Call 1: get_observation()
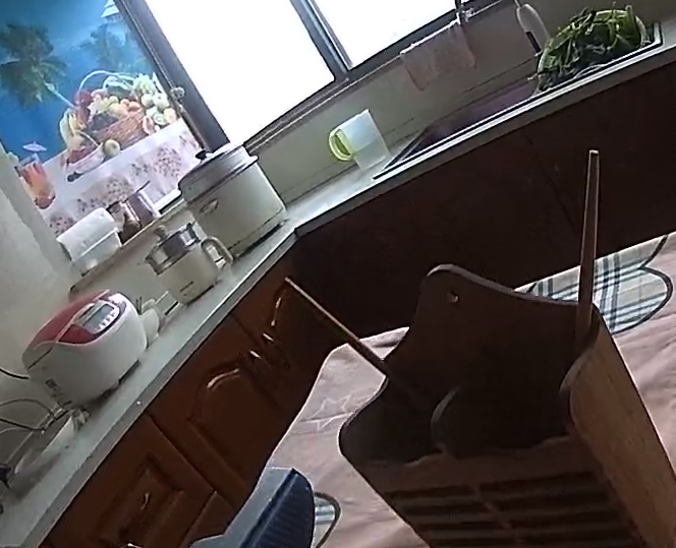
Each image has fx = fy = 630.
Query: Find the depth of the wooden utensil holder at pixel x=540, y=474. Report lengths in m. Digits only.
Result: 0.27
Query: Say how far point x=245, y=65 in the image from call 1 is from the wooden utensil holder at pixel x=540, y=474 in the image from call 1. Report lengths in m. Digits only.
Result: 2.48
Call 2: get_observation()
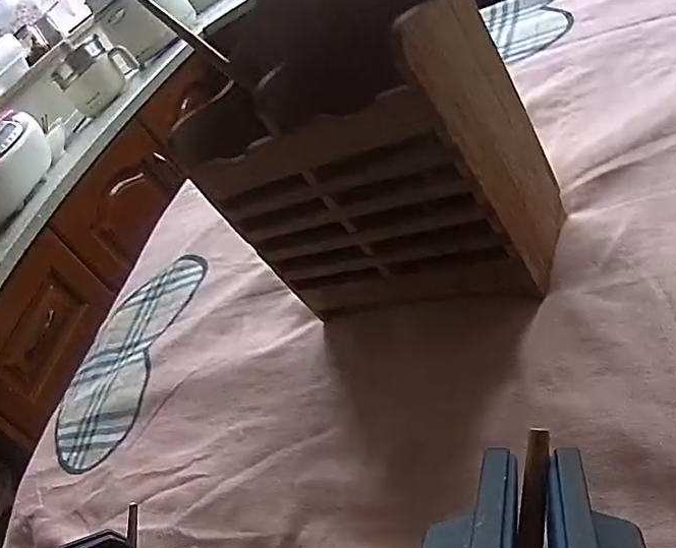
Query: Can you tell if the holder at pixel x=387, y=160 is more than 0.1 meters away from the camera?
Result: Yes
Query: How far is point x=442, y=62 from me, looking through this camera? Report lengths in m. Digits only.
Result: 0.23
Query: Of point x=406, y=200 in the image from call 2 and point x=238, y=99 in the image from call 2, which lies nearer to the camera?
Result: point x=406, y=200 in the image from call 2
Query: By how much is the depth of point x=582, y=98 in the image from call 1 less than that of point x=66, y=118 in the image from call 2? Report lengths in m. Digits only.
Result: 0.41
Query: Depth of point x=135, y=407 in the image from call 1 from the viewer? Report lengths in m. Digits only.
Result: 1.24
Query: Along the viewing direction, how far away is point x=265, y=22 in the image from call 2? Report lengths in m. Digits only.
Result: 0.30
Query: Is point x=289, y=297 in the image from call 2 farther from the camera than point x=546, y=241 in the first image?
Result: No
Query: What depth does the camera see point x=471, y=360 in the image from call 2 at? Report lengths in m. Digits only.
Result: 0.27
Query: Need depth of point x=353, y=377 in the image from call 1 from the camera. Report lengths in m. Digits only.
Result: 0.76
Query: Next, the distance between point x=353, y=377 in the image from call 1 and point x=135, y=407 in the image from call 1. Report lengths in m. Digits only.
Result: 0.68
